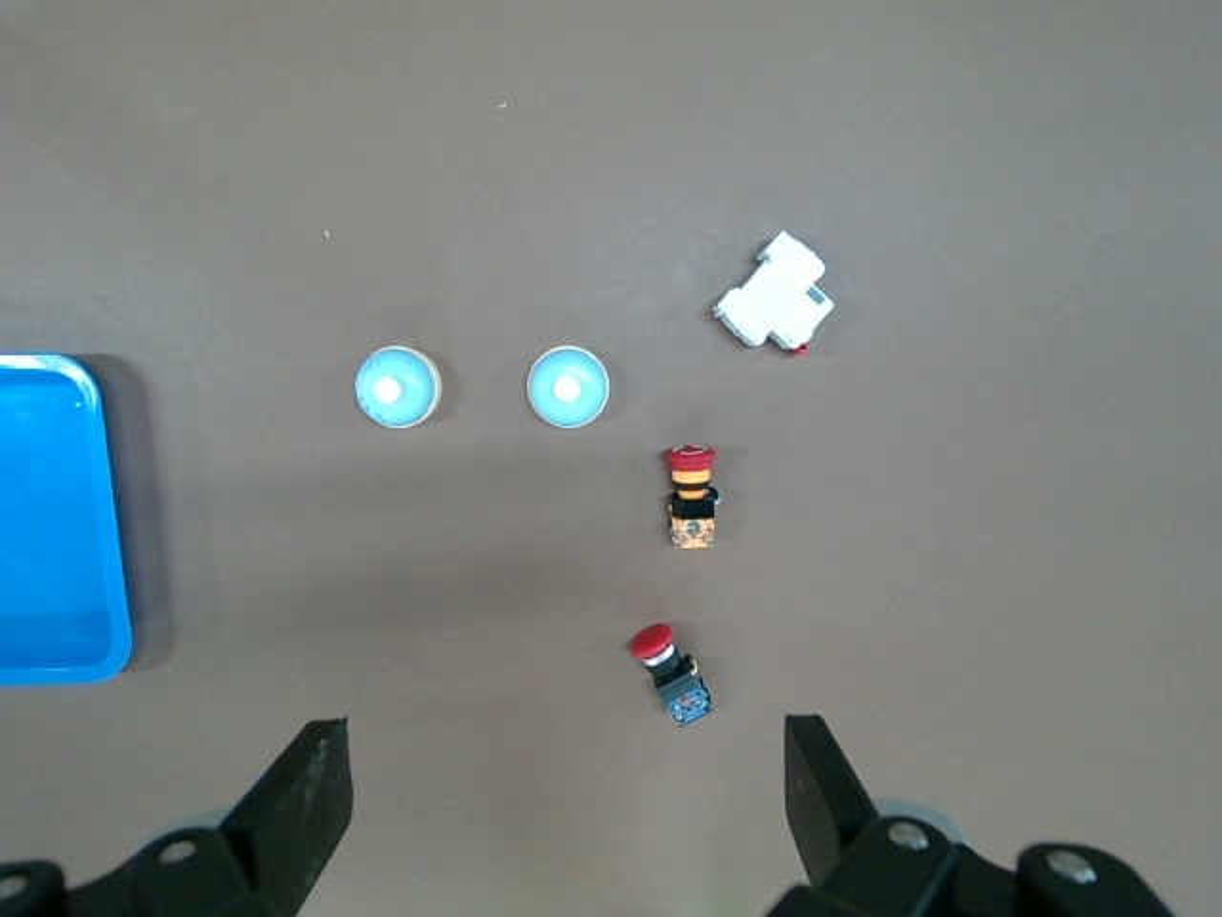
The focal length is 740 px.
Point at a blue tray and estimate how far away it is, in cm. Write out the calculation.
Location: (65, 625)
Edges: (65, 358), (65, 681)
Size in the image = 681 - 358 = 323 px
True size ≈ 26.1 cm
Depth = focal length · true size / size in the image = 740 · 26.1 / 323 = 59.8 cm
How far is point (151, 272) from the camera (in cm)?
57.4
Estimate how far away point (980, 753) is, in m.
0.630
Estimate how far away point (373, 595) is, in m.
0.611
